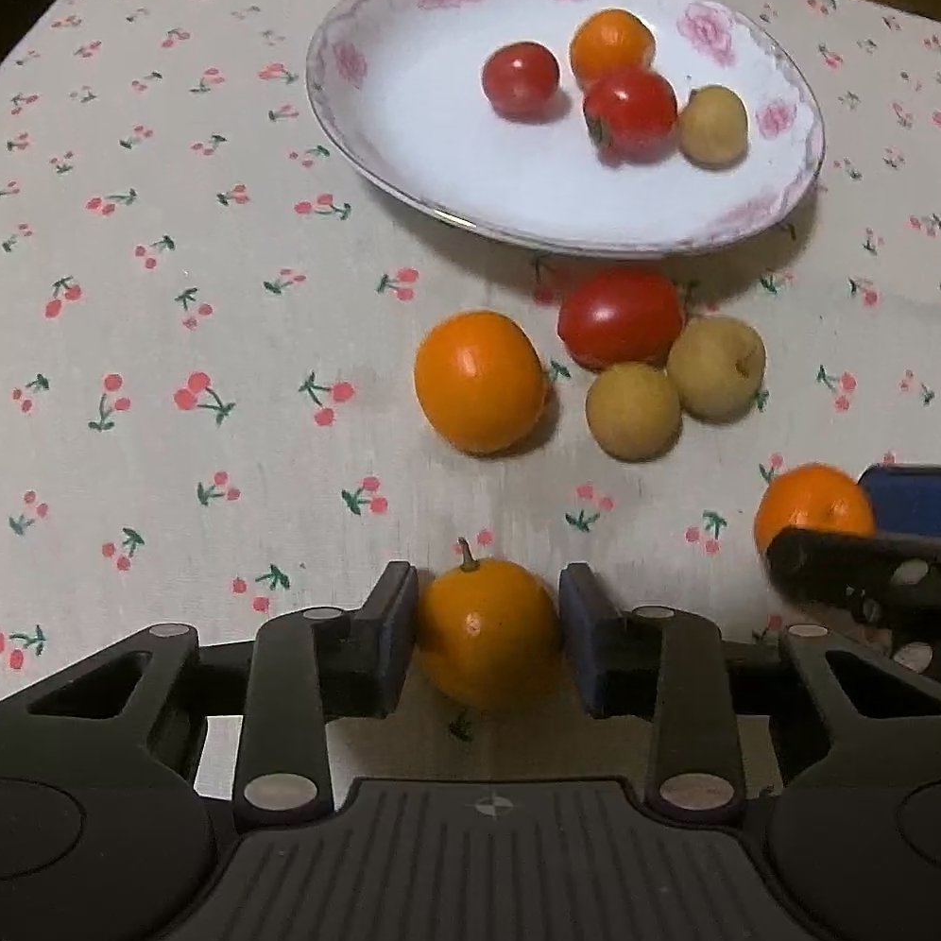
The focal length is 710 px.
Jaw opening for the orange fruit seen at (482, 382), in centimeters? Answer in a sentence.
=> The true width of the orange fruit seen at (482, 382) is 3.2 centimeters.
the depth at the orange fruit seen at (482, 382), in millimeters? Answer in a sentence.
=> The depth of the orange fruit seen at (482, 382) is 173 millimeters.
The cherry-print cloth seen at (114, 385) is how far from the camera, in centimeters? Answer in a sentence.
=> The camera is separated from the cherry-print cloth seen at (114, 385) by 19.1 centimeters.
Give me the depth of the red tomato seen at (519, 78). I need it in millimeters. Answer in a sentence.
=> The red tomato seen at (519, 78) is at a depth of 229 millimeters.
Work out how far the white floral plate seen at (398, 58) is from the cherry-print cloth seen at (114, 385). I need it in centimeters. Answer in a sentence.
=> The distance separating the white floral plate seen at (398, 58) and the cherry-print cloth seen at (114, 385) is roughly 16.2 centimeters.
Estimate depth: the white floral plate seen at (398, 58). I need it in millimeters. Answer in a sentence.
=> The camera is separated from the white floral plate seen at (398, 58) by 248 millimeters.
